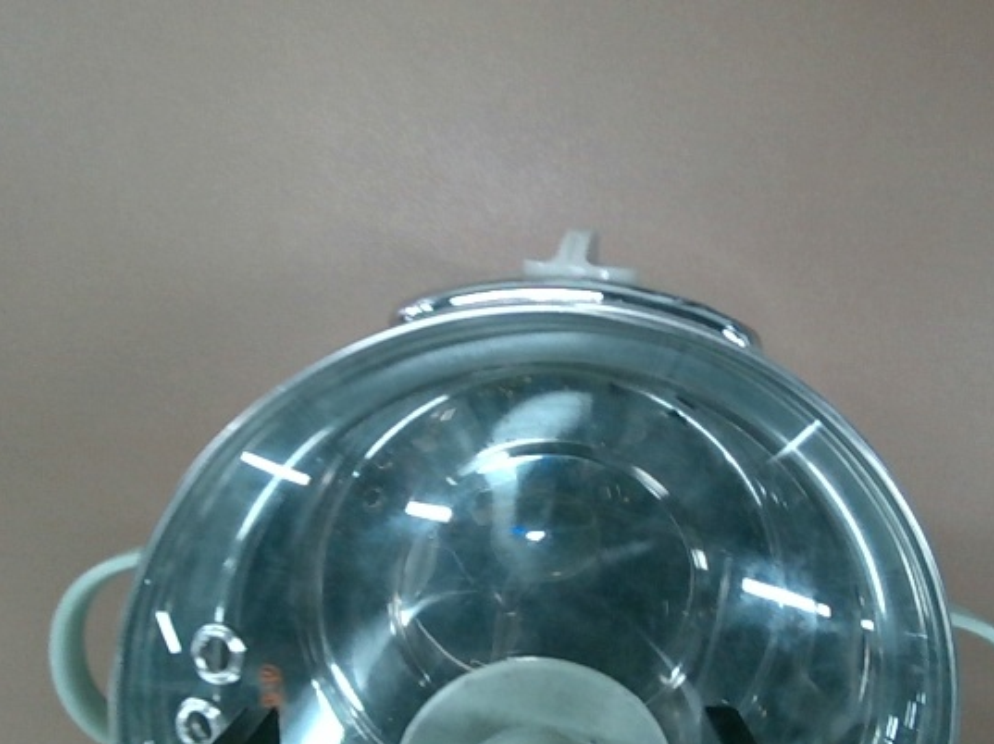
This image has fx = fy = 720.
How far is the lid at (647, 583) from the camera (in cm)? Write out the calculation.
Actual span ≈ 22.4 cm
Edge pixels: (138, 581), (939, 585)
Apparent span = √((939 − 138)² + (585 − 581)²) = 801 px
Depth = focal length × actual span ÷ apparent span = 720 × 22.4 ÷ 801 = 20.1 cm
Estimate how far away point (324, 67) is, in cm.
30.6
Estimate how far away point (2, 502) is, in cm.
34.0
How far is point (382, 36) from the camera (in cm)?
30.3
